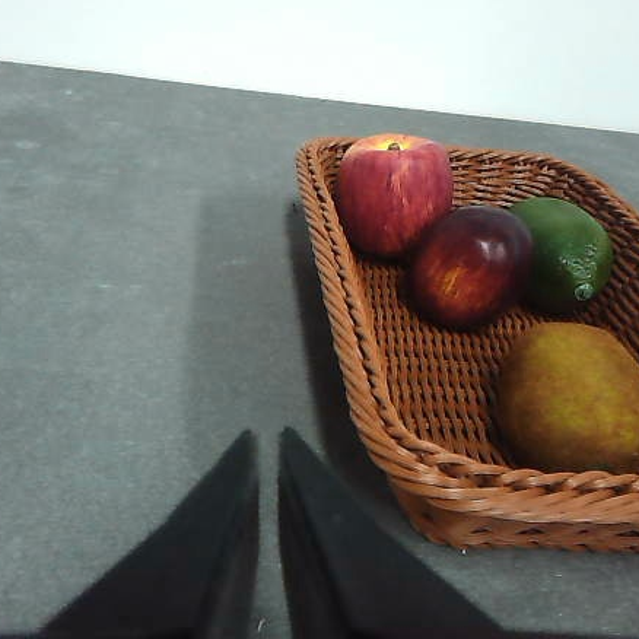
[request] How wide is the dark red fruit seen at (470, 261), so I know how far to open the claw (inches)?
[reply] 2.2
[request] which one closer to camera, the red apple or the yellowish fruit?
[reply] yellowish fruit
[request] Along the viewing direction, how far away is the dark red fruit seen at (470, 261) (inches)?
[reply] 12.8
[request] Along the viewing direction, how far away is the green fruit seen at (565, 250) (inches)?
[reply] 13.8
